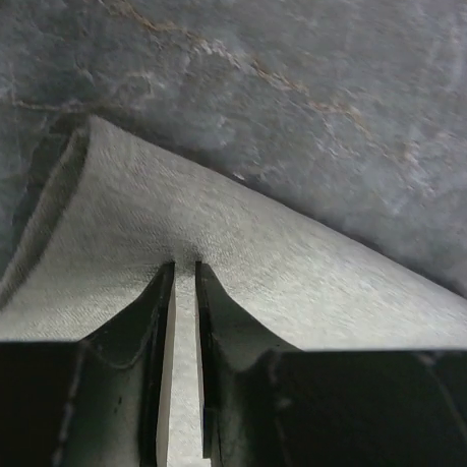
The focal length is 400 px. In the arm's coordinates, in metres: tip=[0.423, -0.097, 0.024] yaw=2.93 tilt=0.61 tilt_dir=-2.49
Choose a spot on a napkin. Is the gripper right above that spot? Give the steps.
Napkin: at (143, 213)
Where the gripper would land: (175, 263)
Error right in the picture ≈ -0.011 m
Error up in the picture ≈ 0.023 m
Picture right, in the arm's axes = (cos(yaw), sin(yaw)) = (cos(2.93), sin(2.93)) = (-0.978, 0.210)
Picture up, in the arm's axes = (-sin(yaw), cos(yaw)) = (-0.210, -0.978)
Move = error right × picture right + error up × picture up = -0.011 × (-0.978, 0.210) + 0.023 × (-0.210, -0.978) = (0.006, -0.025) m
Target = tip + move = (0.423, -0.097) + (0.006, -0.025) = (0.429, -0.122) m
Length of the move = √(0.006² + (-0.025)²) = 0.026 m
Lined up (within 0.02 m)? 0.026 ≥ 0.02, so no
